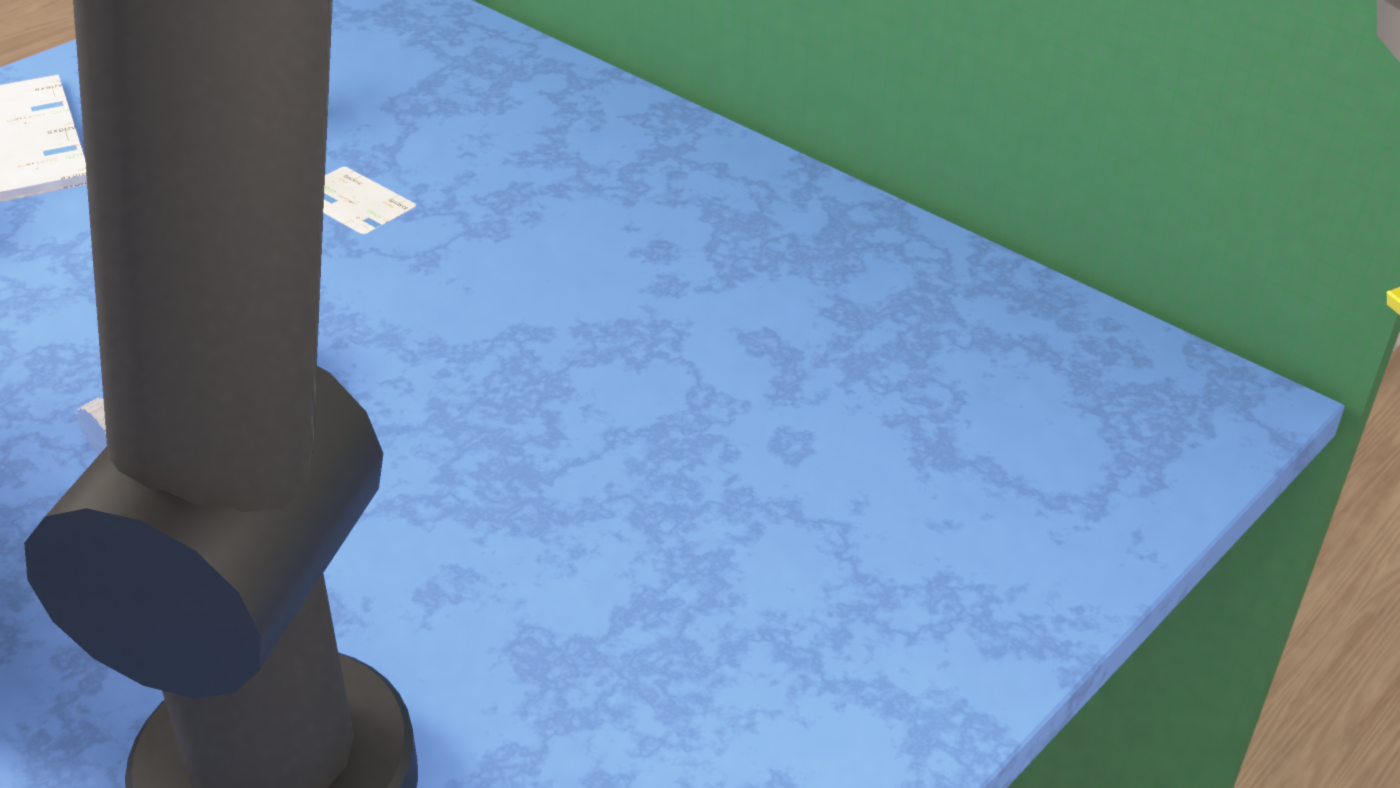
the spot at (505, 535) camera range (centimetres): 97.1
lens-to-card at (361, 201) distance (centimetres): 125.1
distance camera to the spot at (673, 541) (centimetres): 96.9
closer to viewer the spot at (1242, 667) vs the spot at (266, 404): spot at (266, 404)
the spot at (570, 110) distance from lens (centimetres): 136.6
